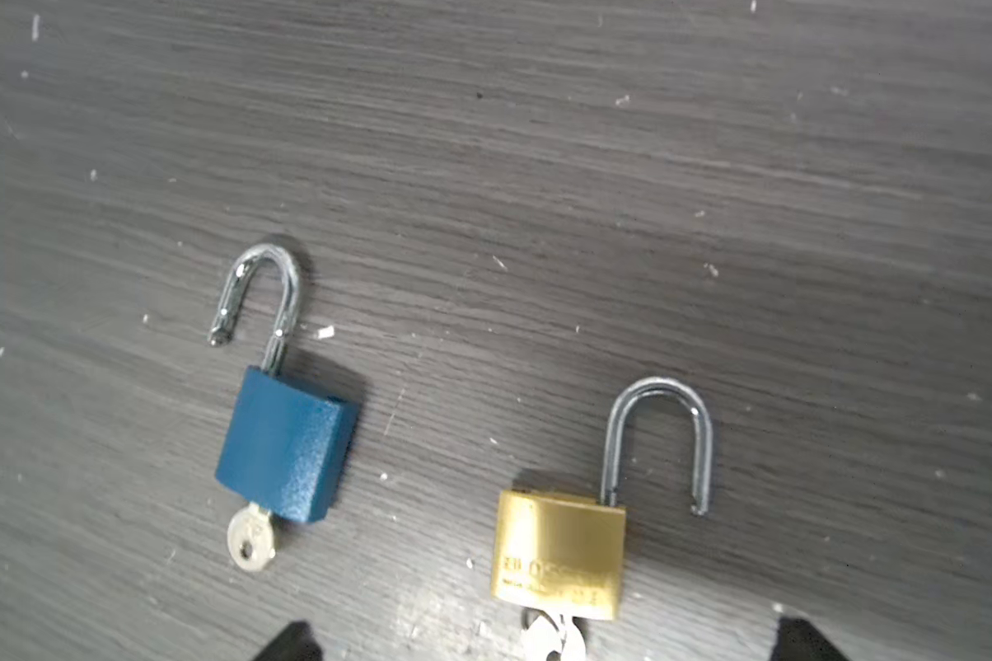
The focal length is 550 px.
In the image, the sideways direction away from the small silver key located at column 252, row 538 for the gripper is right.
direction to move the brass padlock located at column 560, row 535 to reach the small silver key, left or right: left
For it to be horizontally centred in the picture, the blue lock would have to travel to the right.
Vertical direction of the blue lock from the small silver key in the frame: up
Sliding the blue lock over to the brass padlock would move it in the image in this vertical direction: down.
